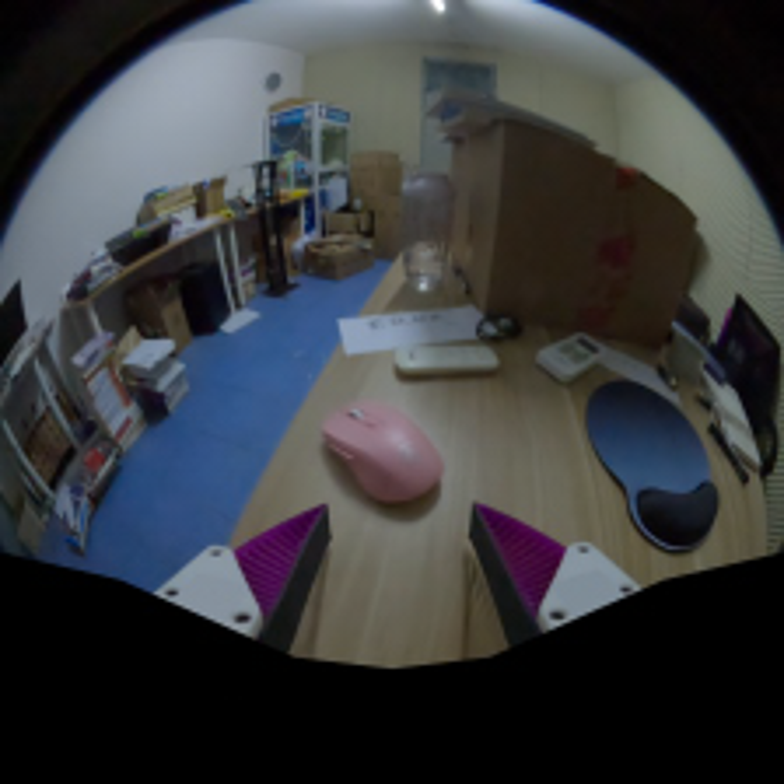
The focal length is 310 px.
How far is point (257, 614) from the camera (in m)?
0.064
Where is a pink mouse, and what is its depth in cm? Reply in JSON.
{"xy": [390, 460], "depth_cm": 21.7}
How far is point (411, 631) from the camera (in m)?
0.147
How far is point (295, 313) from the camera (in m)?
2.040
